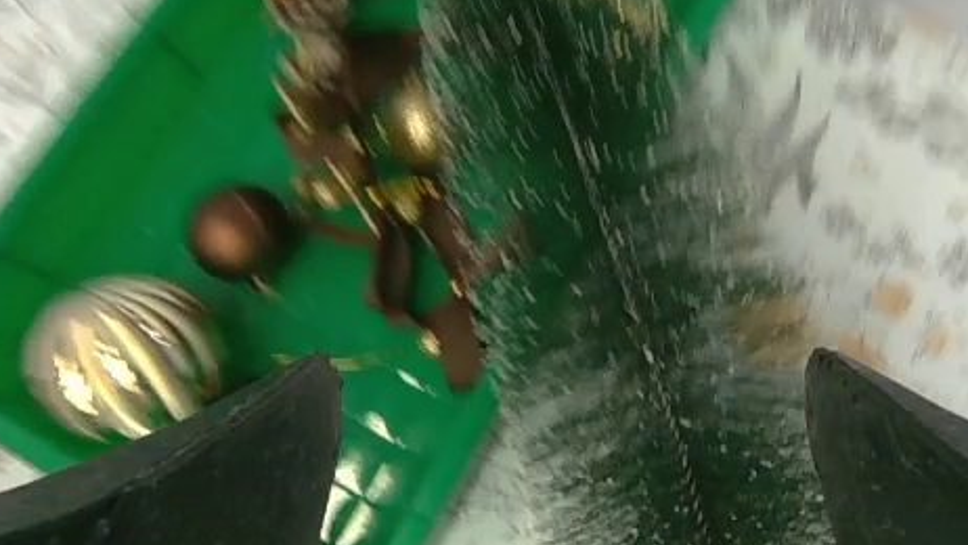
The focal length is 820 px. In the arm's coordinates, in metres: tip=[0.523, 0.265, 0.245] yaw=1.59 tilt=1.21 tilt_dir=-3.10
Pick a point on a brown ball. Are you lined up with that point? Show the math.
Brown ball: at (235, 233)
Spot straight below the gripper: (612, 482)
Error right in the picture ≈ -0.167 m
Error up in the picture ≈ 0.107 m
Picture right, in the arm's axes = (cos(yaw), sin(yaw)) = (cos(1.59), sin(1.59)) = (-0.019, 1.000)
Picture up, in the arm's axes = (-sin(yaw), cos(yaw)) = (-1.000, -0.019)
Move = error right × picture right + error up × picture up = -0.167 × (-0.019, 1.000) + 0.107 × (-1.000, -0.019) = (-0.104, -0.169) m
Target = tip + move = (0.523, 0.265) + (-0.104, -0.169) = (0.419, 0.096) m
Distance to move = √((-0.104)² + (-0.169)²) = 0.198 m
Lined up (within 0.02 m)? 0.198 ≥ 0.02, so no
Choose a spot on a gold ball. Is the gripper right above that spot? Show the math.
Gold ball: at (120, 355)
Spot straight below the gripper: (612, 482)
Error right in the picture ≈ -0.196 m
Error up in the picture ≈ 0.046 m
Picture right, in the arm's axes = (cos(yaw), sin(yaw)) = (cos(1.59), sin(1.59)) = (-0.019, 1.000)
Picture up, in the arm's axes = (-sin(yaw), cos(yaw)) = (-1.000, -0.019)
Move = error right × picture right + error up × picture up = -0.196 × (-0.019, 1.000) + 0.046 × (-1.000, -0.019) = (-0.042, -0.197) m
Target = tip + move = (0.523, 0.265) + (-0.042, -0.197) = (0.481, 0.068) m
Distance to move = √((-0.042)² + (-0.197)²) = 0.201 m
Lined up (within 0.02 m)? 0.201 ≥ 0.02, so no
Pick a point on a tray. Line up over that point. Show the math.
Tray: at (151, 156)
Spot straight below the gripper: (612, 482)
Error right in the picture ≈ -0.230 m
Error up in the picture ≈ 0.161 m
Picture right, in the arm's axes = (cos(yaw), sin(yaw)) = (cos(1.59), sin(1.59)) = (-0.019, 1.000)
Picture up, in the arm's axes = (-sin(yaw), cos(yaw)) = (-1.000, -0.019)
Move = error right × picture right + error up × picture up = -0.230 × (-0.019, 1.000) + 0.161 × (-1.000, -0.019) = (-0.157, -0.233) m
Target = tip + move = (0.523, 0.265) + (-0.157, -0.233) = (0.366, 0.032) m
Distance to move = √((-0.157)² + (-0.233)²) = 0.281 m
Lined up to begin with (within 0.02 m)? 0.281 ≥ 0.02, so no
